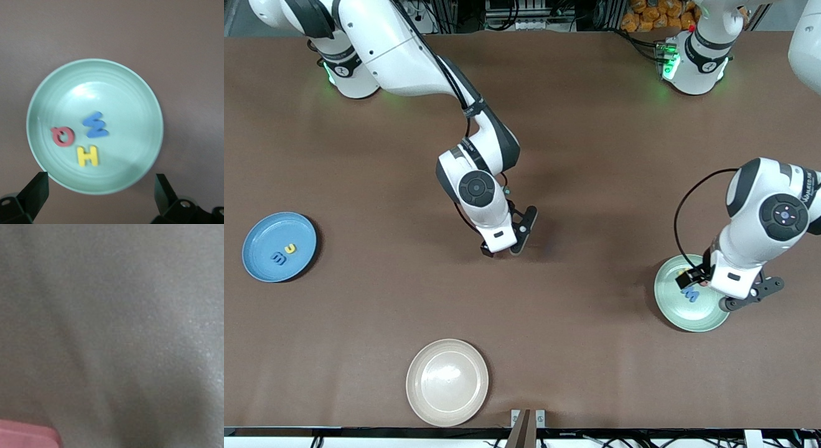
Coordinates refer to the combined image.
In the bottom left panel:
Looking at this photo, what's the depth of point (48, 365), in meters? approximately 0.147m
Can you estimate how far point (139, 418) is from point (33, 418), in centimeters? approximately 3.5cm
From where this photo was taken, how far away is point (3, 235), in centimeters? approximately 13.9cm
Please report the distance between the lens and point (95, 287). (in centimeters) approximately 14.3cm
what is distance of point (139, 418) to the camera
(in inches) approximately 6.0in
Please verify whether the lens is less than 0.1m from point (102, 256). no
